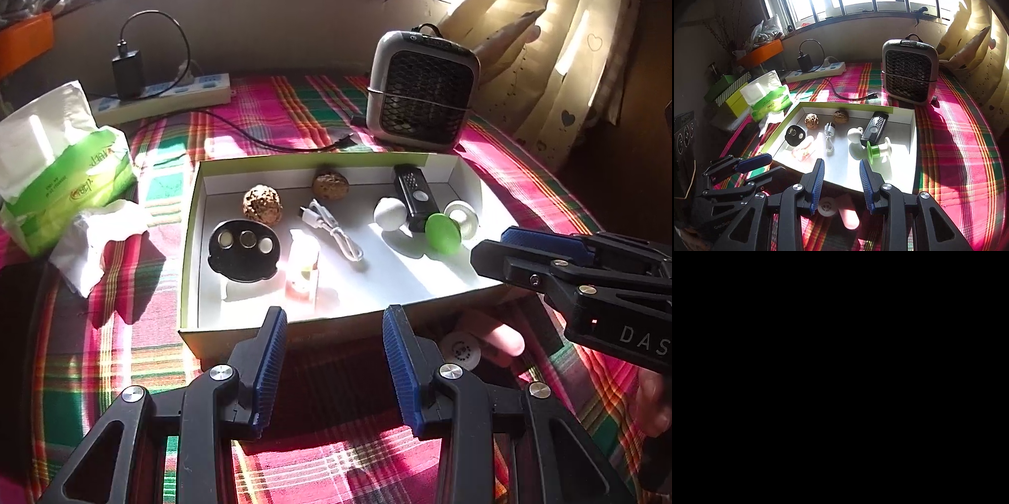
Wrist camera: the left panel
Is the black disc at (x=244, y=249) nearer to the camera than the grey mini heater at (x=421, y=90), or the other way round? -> Going with the black disc.
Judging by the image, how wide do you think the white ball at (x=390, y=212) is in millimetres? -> 26 millimeters, roughly.
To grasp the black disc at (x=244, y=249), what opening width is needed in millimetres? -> About 45 millimeters across.
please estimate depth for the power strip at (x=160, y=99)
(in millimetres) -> The depth is 336 millimeters.
